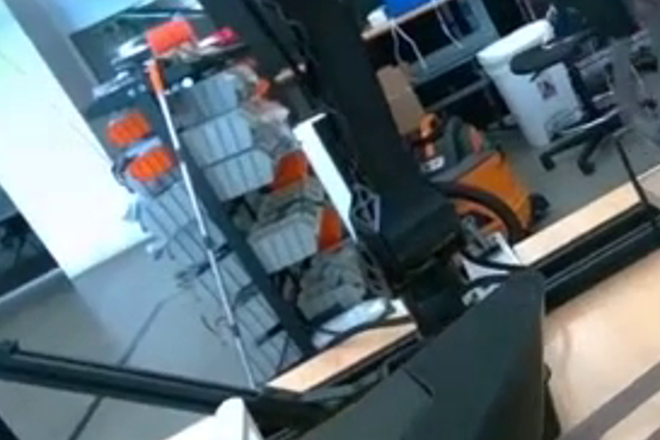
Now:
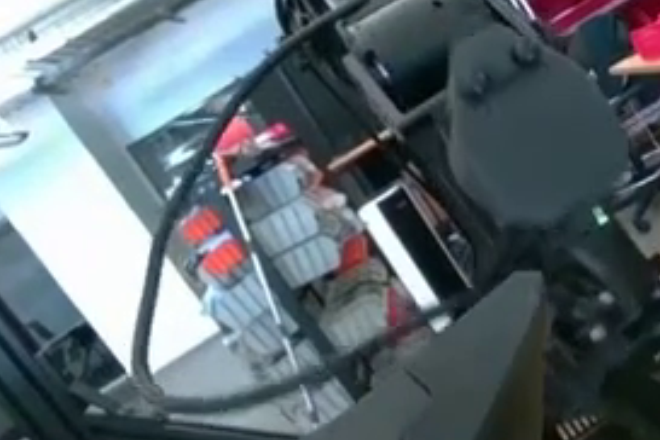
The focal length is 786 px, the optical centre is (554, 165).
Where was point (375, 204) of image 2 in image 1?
[310, 124]
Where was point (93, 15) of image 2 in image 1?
out of view
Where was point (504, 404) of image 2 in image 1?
on the gripper
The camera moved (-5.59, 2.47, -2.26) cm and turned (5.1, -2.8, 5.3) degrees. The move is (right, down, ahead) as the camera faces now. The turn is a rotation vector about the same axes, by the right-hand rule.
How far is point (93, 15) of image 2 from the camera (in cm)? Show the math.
Same point in image 1: out of view, so can't triangulate
Depth ≈ 398.9 cm
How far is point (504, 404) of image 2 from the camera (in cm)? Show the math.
Same point in image 1: it moves with the camera, so can't triangulate
Depth ≈ 7.0 cm
